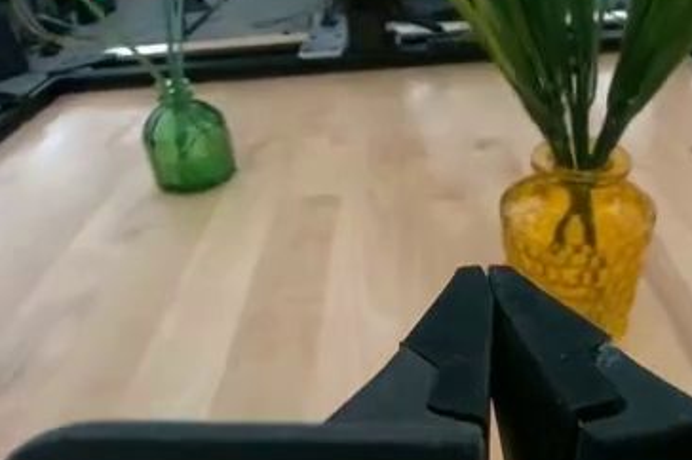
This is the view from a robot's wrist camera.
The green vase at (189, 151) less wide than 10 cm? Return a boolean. true
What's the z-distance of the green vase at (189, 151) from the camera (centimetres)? approx. 47.7 cm
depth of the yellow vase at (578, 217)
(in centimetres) approx. 27.6 cm
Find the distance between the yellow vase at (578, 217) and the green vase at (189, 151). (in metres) approx. 0.326 m
